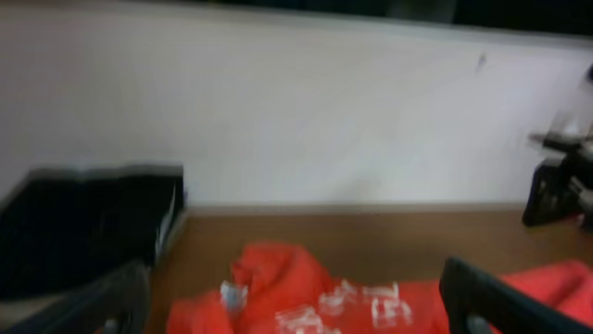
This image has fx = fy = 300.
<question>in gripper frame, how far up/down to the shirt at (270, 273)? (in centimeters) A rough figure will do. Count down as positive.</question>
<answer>27</answer>
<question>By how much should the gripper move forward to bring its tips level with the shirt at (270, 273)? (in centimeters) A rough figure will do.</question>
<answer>27</answer>
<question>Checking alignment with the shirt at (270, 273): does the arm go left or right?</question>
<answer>left</answer>
